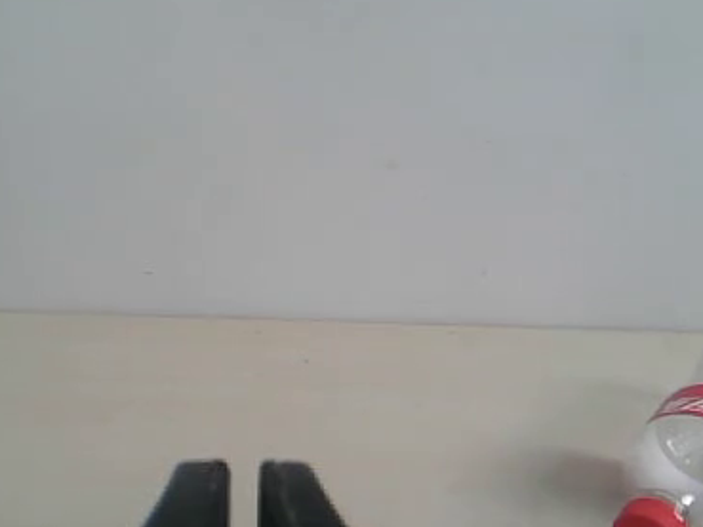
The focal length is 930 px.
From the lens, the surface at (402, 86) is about 630 millimetres away.
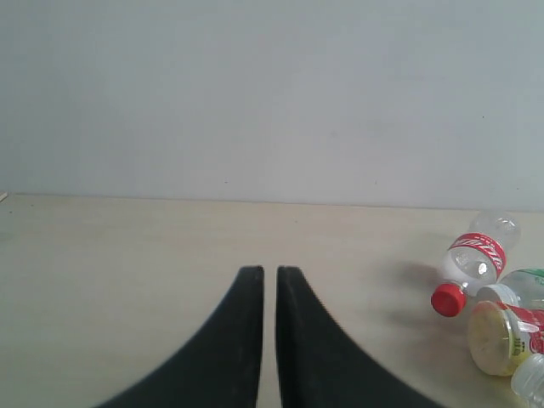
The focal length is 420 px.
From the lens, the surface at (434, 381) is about 381 millimetres away.
